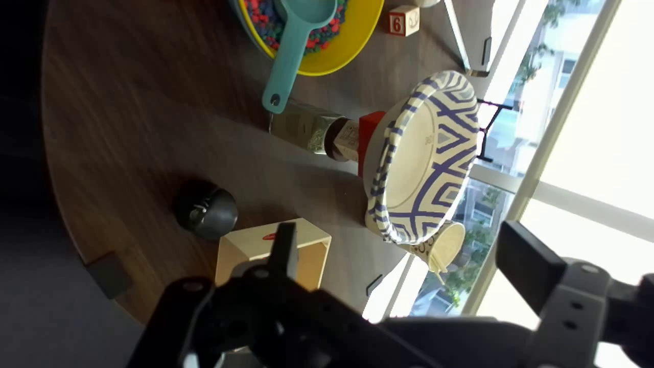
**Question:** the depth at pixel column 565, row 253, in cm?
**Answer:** 96.0 centimetres

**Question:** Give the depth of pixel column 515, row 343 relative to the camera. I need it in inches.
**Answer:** 3.5 inches

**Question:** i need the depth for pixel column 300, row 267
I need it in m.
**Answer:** 0.530 metres

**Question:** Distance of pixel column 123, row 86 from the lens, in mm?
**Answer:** 315 millimetres

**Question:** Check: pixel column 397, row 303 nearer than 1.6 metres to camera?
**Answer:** yes

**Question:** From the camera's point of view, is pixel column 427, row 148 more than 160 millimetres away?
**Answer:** yes

